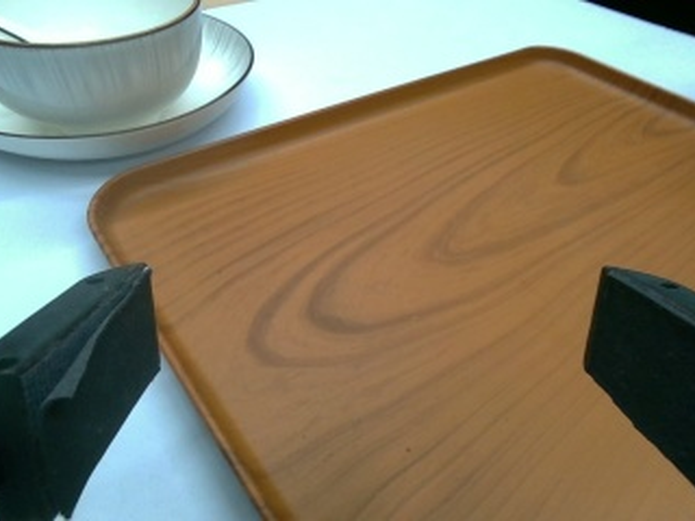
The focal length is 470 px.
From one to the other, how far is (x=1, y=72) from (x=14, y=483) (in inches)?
7.81

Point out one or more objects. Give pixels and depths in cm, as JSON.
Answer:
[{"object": "bowl", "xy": [70, 59], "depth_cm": 18.7}]

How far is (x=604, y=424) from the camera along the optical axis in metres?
0.17

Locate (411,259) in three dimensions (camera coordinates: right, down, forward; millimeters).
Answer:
(29, 0, 218)

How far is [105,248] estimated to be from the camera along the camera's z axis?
190 millimetres

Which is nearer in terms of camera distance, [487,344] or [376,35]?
[487,344]

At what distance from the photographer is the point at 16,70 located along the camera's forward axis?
18.7 centimetres

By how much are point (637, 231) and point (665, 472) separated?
131mm

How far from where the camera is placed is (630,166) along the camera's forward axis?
292 millimetres

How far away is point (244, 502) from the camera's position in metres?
0.14

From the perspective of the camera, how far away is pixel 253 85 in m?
0.33

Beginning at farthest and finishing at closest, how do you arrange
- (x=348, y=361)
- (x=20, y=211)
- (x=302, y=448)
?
(x=20, y=211) > (x=348, y=361) > (x=302, y=448)

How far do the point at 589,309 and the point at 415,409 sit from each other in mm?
96

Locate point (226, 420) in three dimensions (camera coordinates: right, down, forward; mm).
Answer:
(-40, 53, 154)

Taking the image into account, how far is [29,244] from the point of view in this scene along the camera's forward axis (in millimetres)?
203

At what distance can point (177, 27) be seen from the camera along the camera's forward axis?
0.690 feet

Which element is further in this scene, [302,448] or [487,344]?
[487,344]

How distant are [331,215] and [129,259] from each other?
0.10 metres
